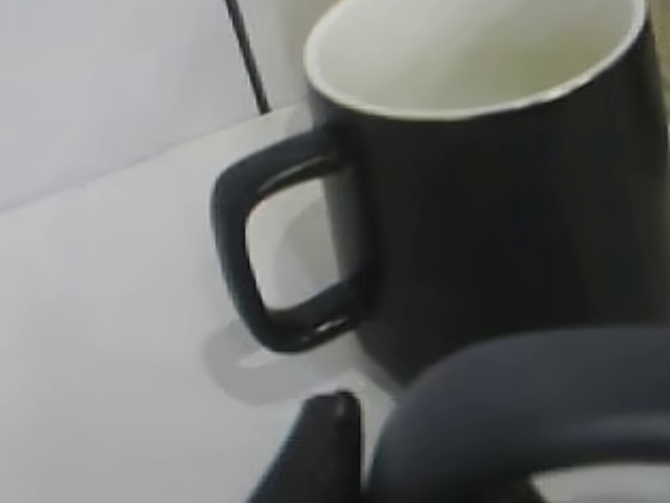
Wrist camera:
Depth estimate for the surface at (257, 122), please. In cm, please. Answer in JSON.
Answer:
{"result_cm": 39.9}
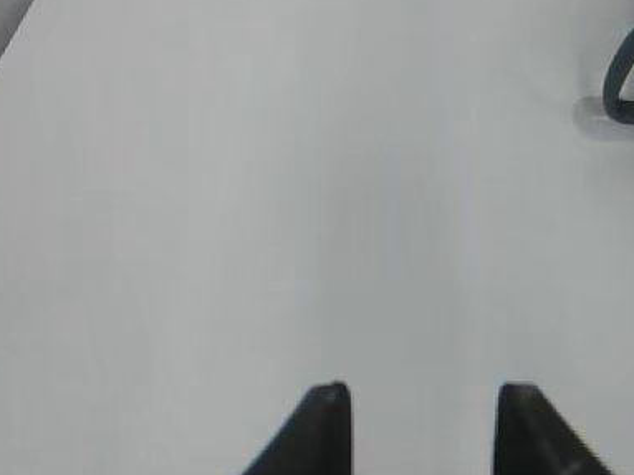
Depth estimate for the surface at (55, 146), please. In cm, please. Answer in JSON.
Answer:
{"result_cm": 43.9}
